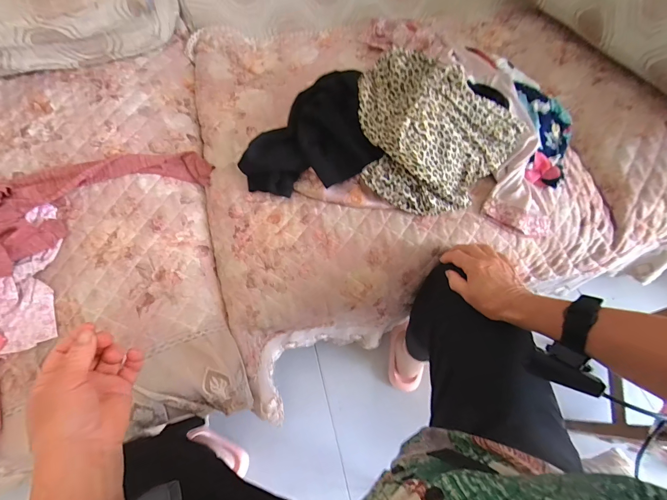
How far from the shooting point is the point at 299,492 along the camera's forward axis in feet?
2.55

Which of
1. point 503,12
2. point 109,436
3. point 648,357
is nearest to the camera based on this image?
point 109,436

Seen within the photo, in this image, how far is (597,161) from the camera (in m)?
0.67

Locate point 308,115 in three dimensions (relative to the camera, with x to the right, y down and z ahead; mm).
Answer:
(-44, -239, 579)

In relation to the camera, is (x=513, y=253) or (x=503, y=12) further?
(x=503, y=12)

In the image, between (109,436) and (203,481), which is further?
(203,481)

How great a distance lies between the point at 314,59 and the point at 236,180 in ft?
1.32

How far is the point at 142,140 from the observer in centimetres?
63.3

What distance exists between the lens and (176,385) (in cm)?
47.2

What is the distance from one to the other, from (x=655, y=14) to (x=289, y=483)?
1252mm

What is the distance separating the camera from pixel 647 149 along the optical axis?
0.67 m

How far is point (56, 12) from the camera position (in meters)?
0.60

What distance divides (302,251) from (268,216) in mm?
94

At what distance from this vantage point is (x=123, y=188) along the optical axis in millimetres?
578

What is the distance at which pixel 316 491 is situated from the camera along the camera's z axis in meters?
0.77

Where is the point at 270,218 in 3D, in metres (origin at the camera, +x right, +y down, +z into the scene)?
(-0.109, -0.055, 0.567)

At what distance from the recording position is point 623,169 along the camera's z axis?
26.06 inches

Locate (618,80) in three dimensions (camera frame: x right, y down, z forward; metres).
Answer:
(0.656, -0.391, 0.752)

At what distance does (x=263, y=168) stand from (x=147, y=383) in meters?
0.38

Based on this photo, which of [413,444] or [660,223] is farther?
[660,223]

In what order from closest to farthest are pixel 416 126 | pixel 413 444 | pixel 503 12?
pixel 413 444 < pixel 416 126 < pixel 503 12

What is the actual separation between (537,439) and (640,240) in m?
0.54

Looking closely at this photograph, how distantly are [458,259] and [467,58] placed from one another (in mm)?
478
